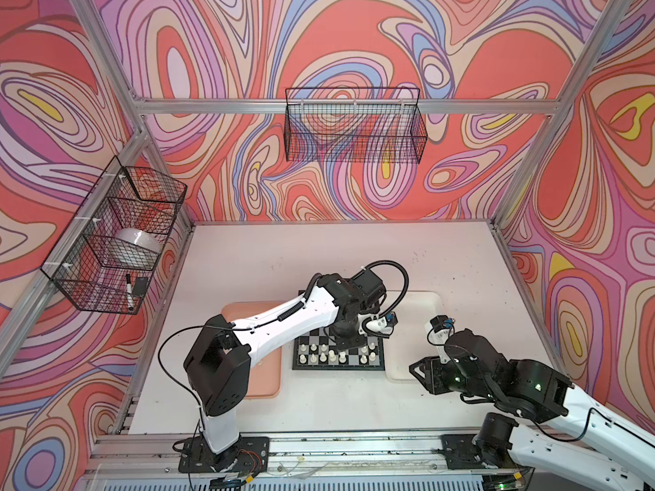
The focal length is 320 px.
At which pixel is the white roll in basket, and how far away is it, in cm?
(134, 247), 71.1 cm
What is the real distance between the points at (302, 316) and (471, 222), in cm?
98.7
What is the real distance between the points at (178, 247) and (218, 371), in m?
0.880
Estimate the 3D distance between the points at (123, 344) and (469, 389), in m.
0.865
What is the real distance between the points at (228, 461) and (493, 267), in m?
0.978
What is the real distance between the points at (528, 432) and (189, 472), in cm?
71.6
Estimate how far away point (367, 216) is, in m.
1.269
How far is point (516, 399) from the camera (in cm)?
49.5
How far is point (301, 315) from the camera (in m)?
0.527
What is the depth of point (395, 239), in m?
1.225
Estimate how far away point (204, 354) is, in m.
0.473
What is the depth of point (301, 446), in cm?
77.4
